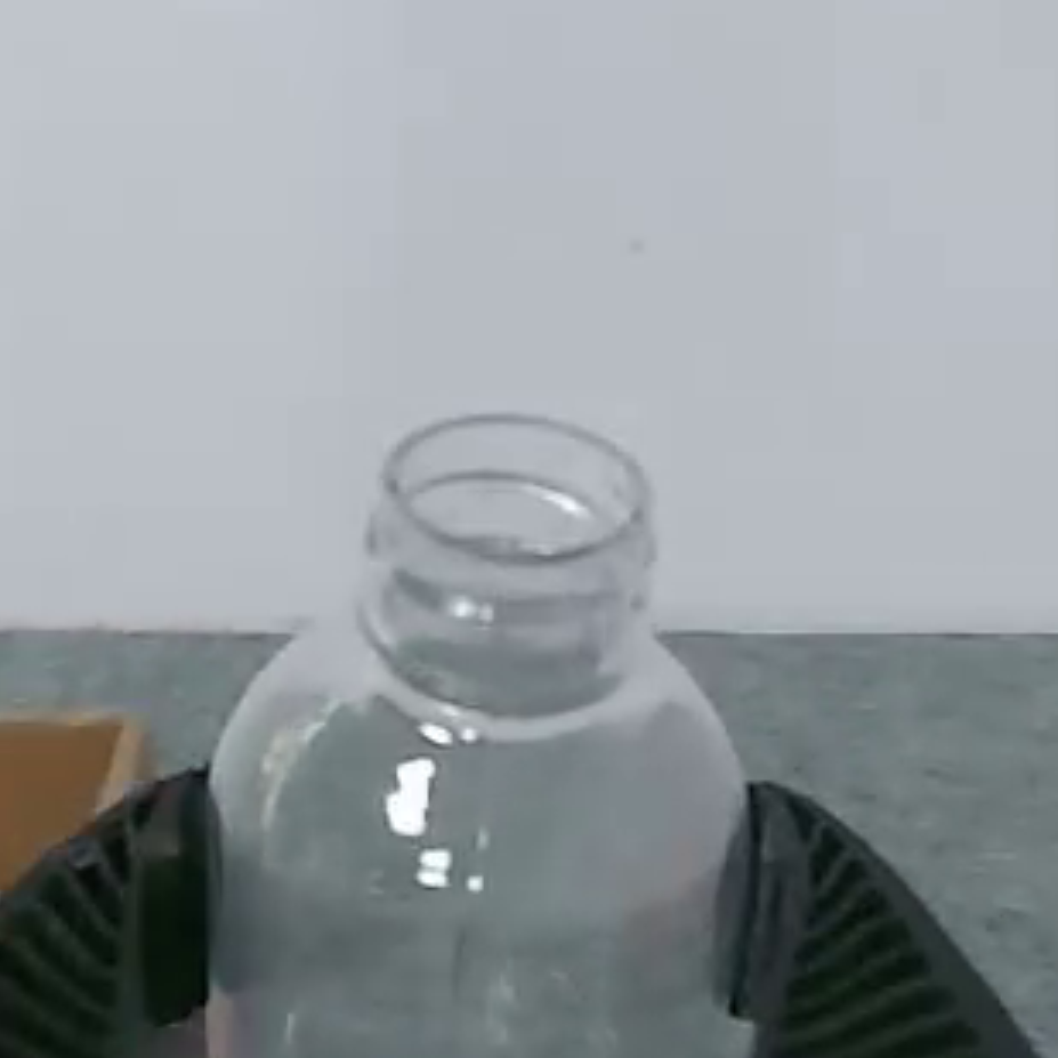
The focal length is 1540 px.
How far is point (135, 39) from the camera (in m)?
0.453
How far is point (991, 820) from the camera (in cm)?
44.2
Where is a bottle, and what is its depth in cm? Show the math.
Pixel: (477, 1052)
Opposite edges: (220, 873), (727, 873)
Size in the image = 727 - 220 = 507 px
Actual size ≈ 3.9 cm
Depth = focal length * actual size / size in the image = 1540 * 3.9 / 507 = 11.8 cm
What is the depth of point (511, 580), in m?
0.108
